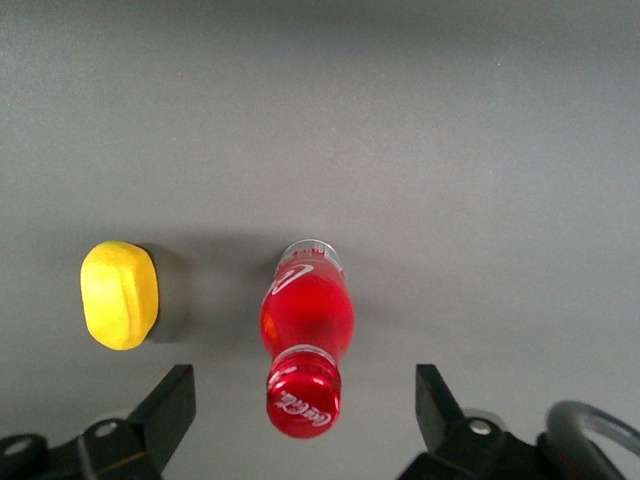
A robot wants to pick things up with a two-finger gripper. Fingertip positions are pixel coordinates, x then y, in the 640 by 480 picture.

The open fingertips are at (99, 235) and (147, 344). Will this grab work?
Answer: Yes

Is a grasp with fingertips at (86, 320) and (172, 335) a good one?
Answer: Yes

